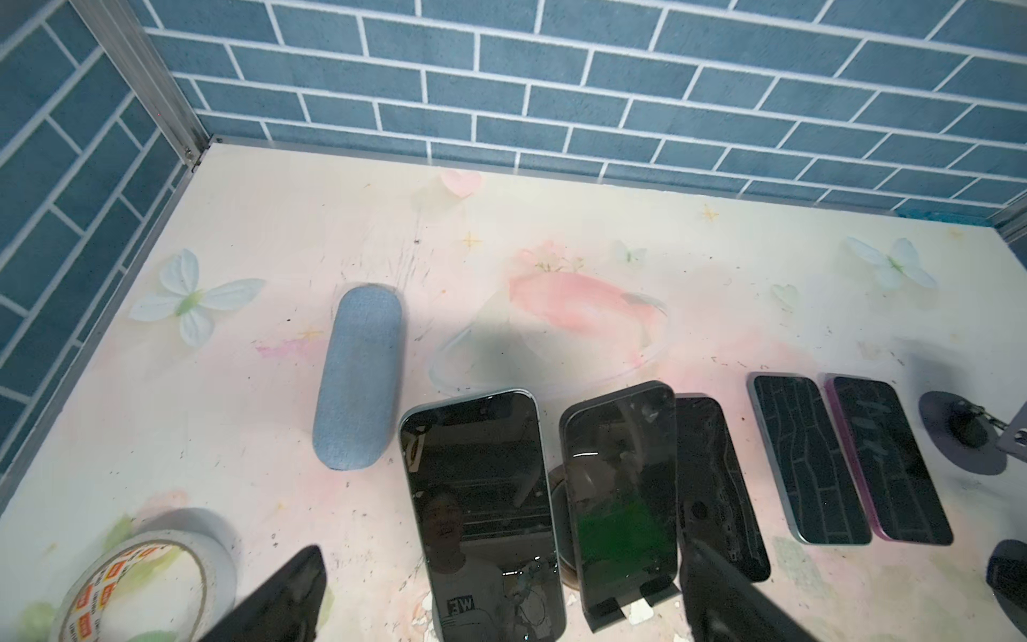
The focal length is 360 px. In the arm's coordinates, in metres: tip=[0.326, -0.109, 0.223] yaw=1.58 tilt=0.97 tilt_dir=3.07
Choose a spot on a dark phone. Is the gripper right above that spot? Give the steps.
Dark phone: pixel (618, 429)
Where the gripper would land: (470, 561)
Error right in the image ≈ 0.080 m
Error up in the image ≈ 0.060 m
Image right, in the arm's axes = (cos(yaw), sin(yaw)) = (cos(1.58), sin(1.58)) = (-0.009, 1.000)
Image up, in the arm's axes = (-sin(yaw), cos(yaw)) = (-1.000, -0.009)
Move = error right × image right + error up × image up = 0.080 × (-0.009, 1.000) + 0.060 × (-1.000, -0.009) = (-0.061, 0.079) m
Goal = tip + move = (0.326, -0.109) + (-0.061, 0.079) = (0.265, -0.030) m
Length of the move = √((-0.061)² + 0.079²) = 0.100 m
Lined up (within 0.02 m)? 0.100 ≥ 0.02, so no
